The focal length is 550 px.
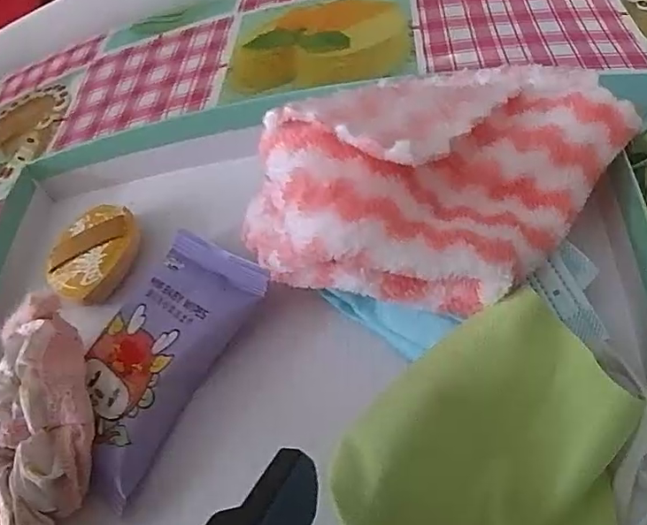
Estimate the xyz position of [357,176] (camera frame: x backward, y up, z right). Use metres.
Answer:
(-0.151, 0.024, 0.009)

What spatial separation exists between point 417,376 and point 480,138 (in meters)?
0.076

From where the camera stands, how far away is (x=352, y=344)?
18.6 centimetres

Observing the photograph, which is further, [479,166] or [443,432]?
[479,166]

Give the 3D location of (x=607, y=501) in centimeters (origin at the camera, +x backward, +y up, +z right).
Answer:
(-12.3, -6.6, 7.4)

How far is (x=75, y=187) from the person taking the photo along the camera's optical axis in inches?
11.00

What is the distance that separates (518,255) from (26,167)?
26.0 cm

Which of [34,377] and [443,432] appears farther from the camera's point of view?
[34,377]

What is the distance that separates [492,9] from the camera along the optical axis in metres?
0.292

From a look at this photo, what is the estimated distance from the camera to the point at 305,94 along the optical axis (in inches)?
9.26

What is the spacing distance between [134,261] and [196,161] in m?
0.058

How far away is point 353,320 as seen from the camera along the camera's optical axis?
0.627ft

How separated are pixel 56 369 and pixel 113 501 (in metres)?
0.049

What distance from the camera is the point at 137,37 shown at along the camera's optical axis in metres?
0.379

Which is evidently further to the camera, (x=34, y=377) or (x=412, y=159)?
(x=34, y=377)

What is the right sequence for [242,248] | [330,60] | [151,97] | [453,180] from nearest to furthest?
[453,180]
[242,248]
[330,60]
[151,97]

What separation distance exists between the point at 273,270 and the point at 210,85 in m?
0.178

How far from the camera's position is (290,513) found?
95mm

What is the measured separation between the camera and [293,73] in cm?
29.5

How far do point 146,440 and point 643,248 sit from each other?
17.8 cm

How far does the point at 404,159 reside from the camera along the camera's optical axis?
14.8cm

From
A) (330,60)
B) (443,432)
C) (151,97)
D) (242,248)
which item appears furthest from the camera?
(151,97)

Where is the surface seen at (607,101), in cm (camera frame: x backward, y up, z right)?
(-15.8, 5.7, 9.1)
